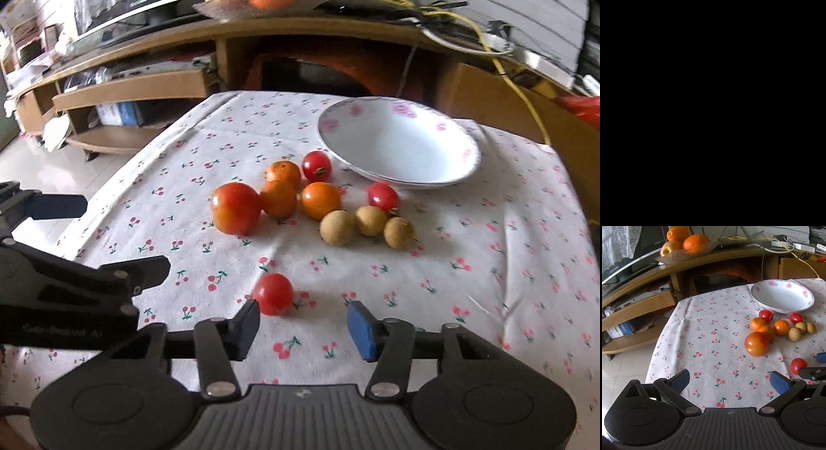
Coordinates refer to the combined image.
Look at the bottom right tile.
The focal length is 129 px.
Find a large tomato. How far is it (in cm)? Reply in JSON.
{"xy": [756, 343], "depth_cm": 21.0}
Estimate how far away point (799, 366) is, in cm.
18.6
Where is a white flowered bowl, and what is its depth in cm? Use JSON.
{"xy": [782, 298], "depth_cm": 34.3}
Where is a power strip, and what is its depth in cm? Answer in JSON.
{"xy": [804, 248], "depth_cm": 45.3}
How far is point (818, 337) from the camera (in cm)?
24.1
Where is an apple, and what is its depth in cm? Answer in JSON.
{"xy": [670, 247], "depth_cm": 30.5}
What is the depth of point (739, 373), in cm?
21.5
